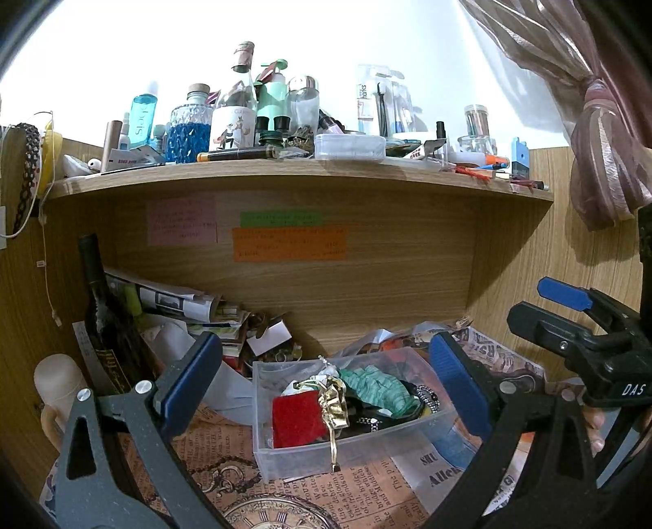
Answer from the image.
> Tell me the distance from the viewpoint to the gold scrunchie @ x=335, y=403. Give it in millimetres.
239 millimetres
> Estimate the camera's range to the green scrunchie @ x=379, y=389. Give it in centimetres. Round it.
28 centimetres
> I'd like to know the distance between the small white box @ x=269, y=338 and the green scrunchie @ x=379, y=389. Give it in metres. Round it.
0.20 metres
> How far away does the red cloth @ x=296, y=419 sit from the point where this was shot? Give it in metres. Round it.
0.24 metres
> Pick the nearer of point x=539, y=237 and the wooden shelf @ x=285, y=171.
the wooden shelf @ x=285, y=171
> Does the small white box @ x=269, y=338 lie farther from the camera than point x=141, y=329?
yes
